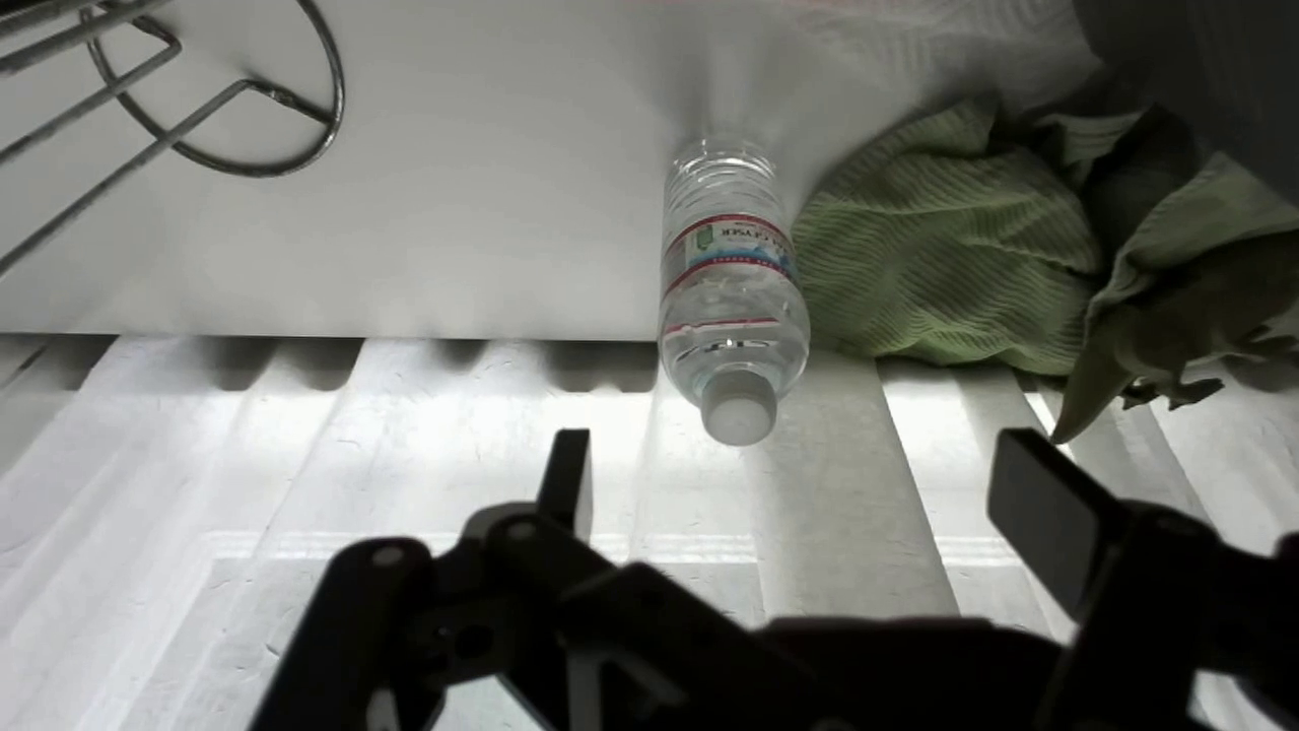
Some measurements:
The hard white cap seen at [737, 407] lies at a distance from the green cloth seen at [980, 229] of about 21.5cm.
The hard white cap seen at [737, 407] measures 2.6cm across.
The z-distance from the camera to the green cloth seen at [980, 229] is 39.7cm.
